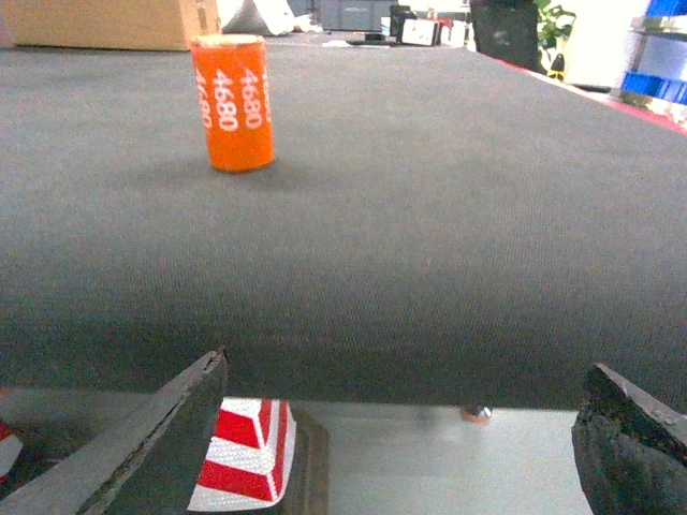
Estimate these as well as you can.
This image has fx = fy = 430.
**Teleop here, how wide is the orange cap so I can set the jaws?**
0.045 m.

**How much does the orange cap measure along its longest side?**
0.085 m.

